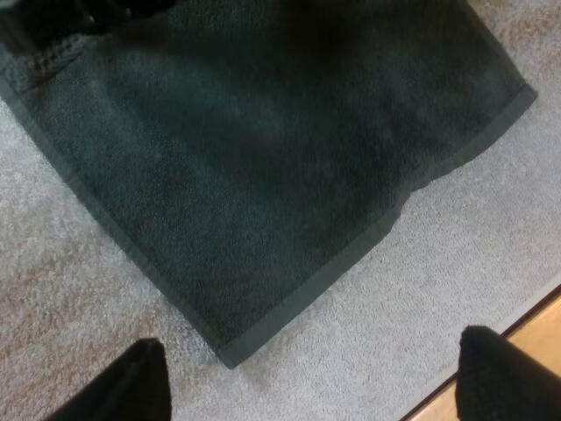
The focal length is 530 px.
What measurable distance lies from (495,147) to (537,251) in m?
0.078

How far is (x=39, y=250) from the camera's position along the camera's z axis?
31.9 centimetres

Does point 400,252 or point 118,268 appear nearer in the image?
point 118,268

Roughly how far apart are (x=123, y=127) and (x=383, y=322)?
8.15 inches

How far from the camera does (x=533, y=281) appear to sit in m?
0.372

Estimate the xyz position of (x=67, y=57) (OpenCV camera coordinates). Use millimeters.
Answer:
(-136, -99, 327)

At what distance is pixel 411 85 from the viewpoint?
362mm

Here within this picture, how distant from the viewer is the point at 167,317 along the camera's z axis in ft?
1.080

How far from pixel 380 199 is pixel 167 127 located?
145mm

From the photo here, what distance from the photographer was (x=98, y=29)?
0.324m

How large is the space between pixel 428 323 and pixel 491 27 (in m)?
0.209

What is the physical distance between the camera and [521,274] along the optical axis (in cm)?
37.1

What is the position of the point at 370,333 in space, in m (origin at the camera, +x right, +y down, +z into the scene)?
(0.052, 0.074, 0.351)

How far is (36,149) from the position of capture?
322 mm

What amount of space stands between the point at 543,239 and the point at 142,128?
28.0 centimetres

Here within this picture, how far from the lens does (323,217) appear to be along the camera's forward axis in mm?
347

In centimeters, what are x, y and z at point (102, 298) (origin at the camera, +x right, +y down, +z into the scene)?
(-11.3, 4.7, 32.3)

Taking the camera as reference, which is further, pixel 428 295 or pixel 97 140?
pixel 428 295

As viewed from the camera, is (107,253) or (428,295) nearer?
(107,253)

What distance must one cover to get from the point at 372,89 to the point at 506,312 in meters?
0.177

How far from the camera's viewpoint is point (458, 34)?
0.369m
